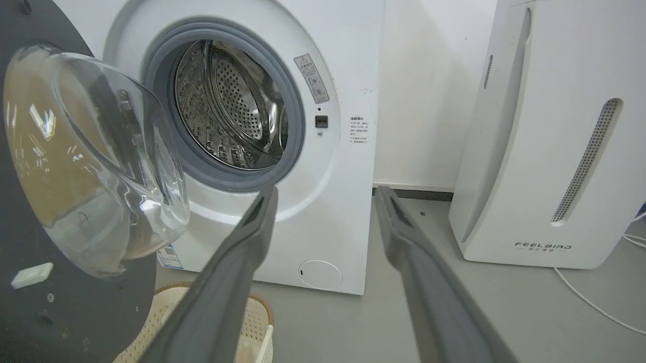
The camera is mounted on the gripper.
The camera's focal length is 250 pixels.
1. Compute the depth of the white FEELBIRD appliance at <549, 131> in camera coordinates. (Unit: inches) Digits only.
20.0
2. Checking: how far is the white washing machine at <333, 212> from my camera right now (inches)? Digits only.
20.6
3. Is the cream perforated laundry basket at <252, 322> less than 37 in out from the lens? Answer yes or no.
Yes
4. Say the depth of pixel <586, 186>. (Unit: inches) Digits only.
21.7
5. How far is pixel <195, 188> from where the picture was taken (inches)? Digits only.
23.0
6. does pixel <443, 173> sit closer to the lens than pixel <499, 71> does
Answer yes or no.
No
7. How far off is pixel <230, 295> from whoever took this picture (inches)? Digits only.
2.7
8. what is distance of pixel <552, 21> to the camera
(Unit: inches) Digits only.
16.7
